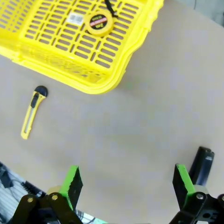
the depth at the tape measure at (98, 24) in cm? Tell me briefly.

32.6 cm from the camera.

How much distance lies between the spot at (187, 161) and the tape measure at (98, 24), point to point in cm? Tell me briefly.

About 36.7 cm apart.

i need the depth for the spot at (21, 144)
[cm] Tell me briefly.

Roughly 41.1 cm.

